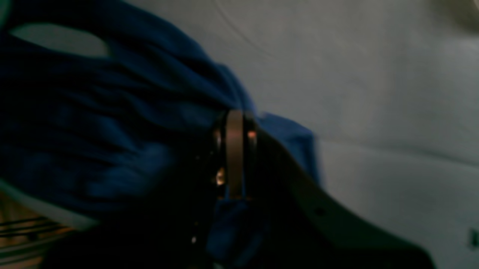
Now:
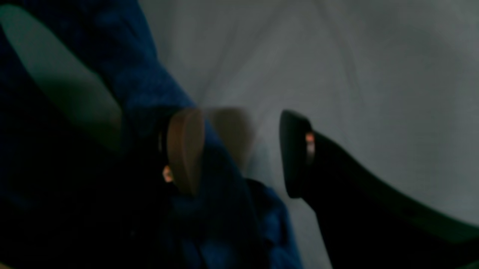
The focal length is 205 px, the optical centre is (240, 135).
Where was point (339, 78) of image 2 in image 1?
out of view
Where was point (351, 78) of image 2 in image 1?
out of view
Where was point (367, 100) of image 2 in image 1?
out of view
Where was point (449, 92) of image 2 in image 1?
out of view
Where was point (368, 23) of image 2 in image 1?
out of view
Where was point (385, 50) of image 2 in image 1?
out of view
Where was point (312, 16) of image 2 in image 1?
out of view
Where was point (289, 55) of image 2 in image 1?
out of view
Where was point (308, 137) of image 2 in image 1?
on the gripper
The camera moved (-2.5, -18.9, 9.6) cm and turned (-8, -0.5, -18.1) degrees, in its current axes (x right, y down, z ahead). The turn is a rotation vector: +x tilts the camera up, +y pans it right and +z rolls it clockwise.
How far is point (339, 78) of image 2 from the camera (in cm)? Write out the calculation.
In image 1: out of view, so can't triangulate
Depth by eye ≈ 13.8 cm
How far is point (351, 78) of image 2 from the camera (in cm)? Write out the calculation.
In image 1: out of view, so can't triangulate
Depth by eye ≈ 13.6 cm
